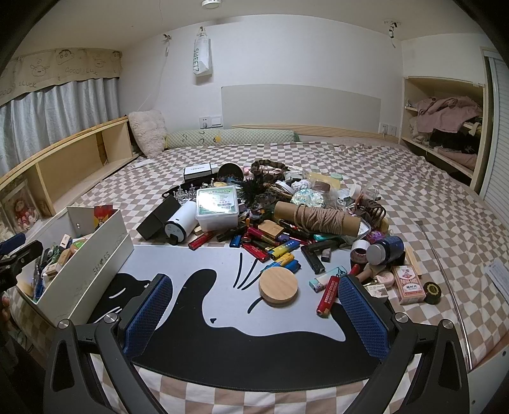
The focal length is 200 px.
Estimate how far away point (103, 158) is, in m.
1.024
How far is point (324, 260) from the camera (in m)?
0.387
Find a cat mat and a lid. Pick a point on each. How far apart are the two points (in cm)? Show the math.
Cat mat: at (197, 306), depth ≈ 30.7 cm
Lid: at (279, 286), depth ≈ 31.6 cm
Gap in the image plane ≈ 14.6 cm
Depth gap = 31.6 - 30.7 = 0.9 cm
Straight-line distance = √(gap in the image plane² + depth gap²) = √(14.6² + 0.9²) = 14.6 cm
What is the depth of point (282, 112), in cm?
120.7
